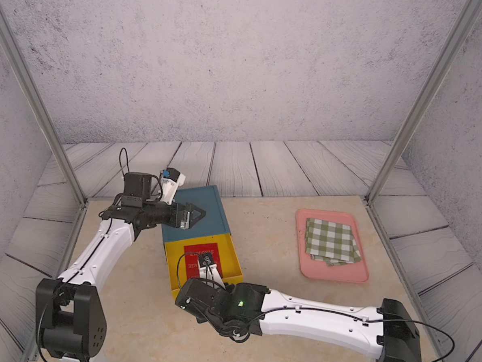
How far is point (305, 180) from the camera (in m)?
1.213
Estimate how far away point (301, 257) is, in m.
1.049
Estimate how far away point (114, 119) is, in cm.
101.7
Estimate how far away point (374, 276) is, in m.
1.007
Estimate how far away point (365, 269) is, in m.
1.014
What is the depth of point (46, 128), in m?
0.992
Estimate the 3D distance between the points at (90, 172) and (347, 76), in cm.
93.8
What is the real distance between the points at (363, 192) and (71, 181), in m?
1.163
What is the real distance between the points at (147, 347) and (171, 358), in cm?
7.6
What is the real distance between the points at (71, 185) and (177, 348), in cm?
74.0
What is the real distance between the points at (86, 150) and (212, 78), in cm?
52.0
